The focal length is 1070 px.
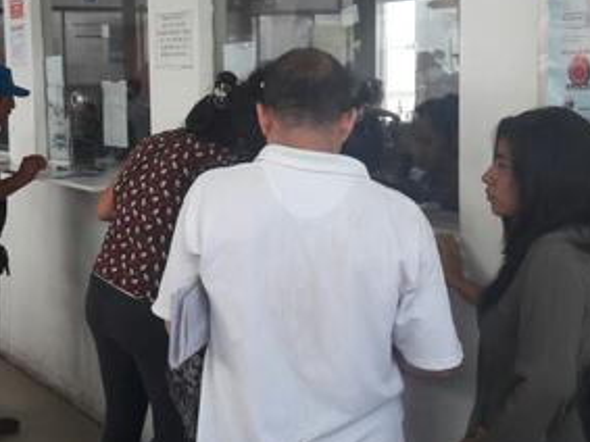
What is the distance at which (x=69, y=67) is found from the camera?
4.69 metres

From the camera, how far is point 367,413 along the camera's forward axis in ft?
6.13

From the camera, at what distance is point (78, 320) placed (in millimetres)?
4458

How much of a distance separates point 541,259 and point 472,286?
19.6 inches

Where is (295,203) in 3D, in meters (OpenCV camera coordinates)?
(0.00, -0.03, 1.79)

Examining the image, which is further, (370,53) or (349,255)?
(370,53)

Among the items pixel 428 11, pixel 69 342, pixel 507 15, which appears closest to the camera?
pixel 507 15

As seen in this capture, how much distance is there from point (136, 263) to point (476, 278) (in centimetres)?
82

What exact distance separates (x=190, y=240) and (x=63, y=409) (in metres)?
2.82

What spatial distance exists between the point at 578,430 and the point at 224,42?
194 cm

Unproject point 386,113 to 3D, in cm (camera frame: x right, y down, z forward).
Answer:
(25, -30, 298)

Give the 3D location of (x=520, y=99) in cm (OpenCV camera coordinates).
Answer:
(47, -26, 233)

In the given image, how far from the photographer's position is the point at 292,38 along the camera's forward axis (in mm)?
3276

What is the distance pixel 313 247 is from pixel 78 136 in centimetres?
308

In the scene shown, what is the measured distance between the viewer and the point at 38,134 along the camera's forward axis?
15.9 ft

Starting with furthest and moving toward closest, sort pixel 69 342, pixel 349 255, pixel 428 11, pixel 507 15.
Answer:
pixel 69 342 > pixel 428 11 > pixel 507 15 > pixel 349 255

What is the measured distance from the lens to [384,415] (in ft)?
6.22

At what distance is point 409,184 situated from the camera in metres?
2.92

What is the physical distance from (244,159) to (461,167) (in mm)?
502

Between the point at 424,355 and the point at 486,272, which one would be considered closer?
the point at 424,355

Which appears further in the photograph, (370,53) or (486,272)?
(370,53)

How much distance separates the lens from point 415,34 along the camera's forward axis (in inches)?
112

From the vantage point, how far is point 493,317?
6.76 ft
